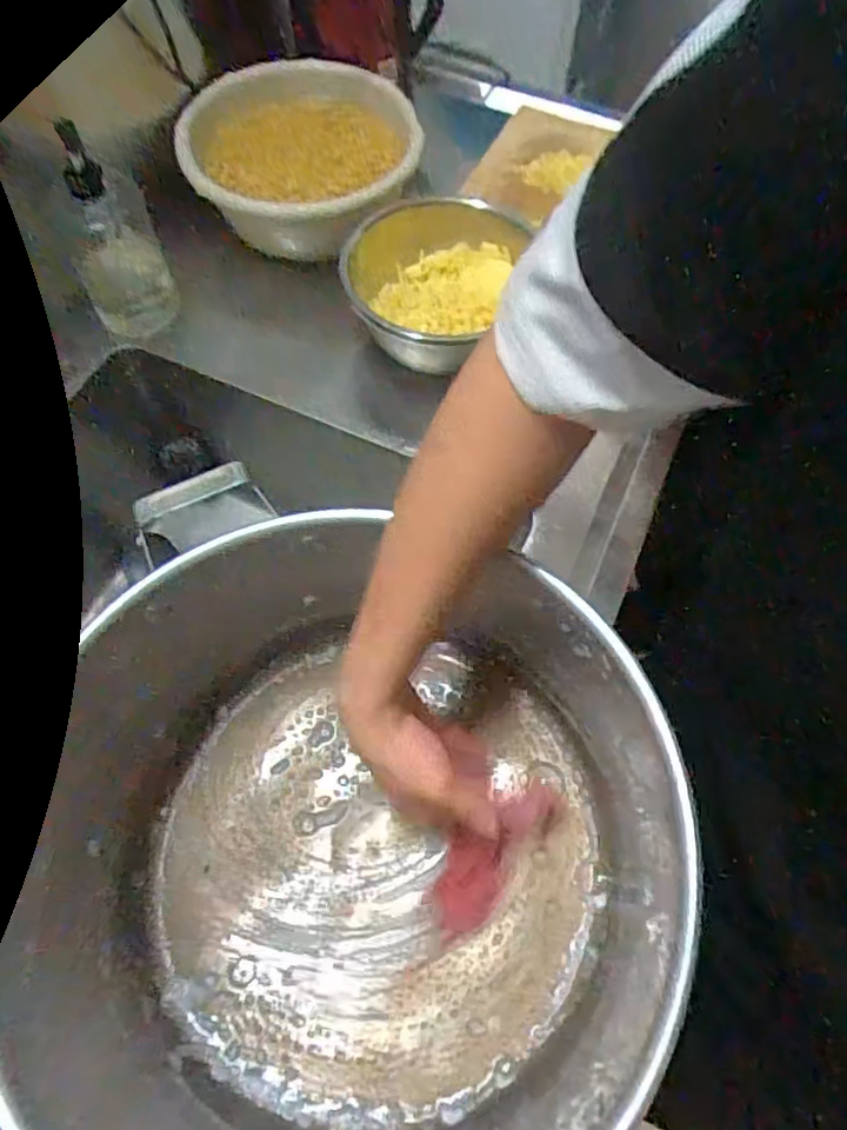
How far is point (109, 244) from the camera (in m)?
0.650
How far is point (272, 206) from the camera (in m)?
0.730
